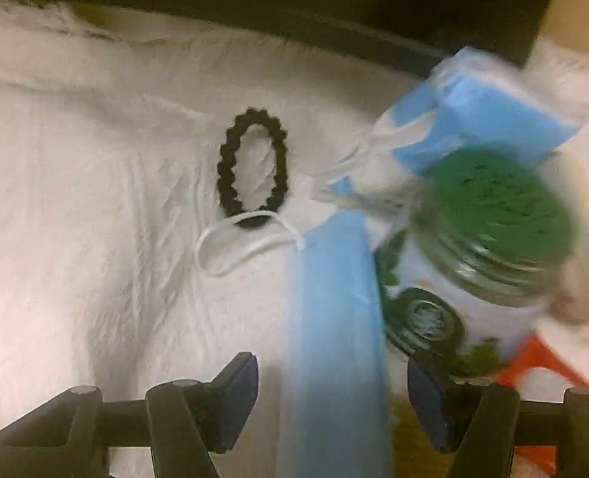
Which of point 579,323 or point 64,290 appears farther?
point 579,323

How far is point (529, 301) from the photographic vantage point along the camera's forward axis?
0.448ft

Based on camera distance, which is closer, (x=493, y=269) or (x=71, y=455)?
(x=71, y=455)

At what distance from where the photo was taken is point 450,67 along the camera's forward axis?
0.556 ft

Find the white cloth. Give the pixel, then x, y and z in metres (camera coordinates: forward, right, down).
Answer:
[18, 211], at (0.148, -0.101, -0.010)

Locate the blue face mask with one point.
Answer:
(336,336)

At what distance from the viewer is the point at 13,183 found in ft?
0.508

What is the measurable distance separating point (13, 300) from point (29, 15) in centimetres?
22.9

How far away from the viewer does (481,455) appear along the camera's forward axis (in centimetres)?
6.7

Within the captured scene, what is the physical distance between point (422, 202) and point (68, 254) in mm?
127

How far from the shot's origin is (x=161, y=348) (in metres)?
0.161

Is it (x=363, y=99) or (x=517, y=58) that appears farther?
(x=363, y=99)

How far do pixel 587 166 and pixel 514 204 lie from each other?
196 mm

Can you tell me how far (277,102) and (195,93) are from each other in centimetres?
5.3

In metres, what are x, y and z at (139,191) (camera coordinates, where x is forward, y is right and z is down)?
(0.185, -0.065, -0.020)

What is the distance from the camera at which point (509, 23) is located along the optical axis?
194 millimetres

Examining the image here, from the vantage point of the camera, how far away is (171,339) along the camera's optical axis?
16.5cm

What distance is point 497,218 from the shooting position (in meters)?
0.138

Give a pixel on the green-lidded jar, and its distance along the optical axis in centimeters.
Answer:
(473, 249), 13.3 centimeters

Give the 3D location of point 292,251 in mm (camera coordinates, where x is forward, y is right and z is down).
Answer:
(206, -1, 6)
